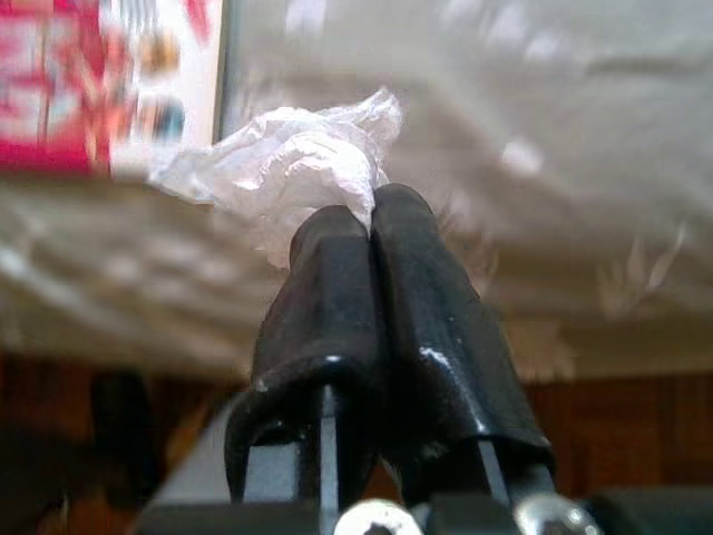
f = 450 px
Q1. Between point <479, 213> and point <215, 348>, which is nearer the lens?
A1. Point <479, 213>

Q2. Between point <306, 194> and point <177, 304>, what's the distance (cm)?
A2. 22.4 centimeters

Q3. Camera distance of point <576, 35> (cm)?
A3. 25.9 centimeters

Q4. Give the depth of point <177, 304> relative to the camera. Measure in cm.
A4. 29.0 centimeters

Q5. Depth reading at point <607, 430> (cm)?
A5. 84.2 centimeters

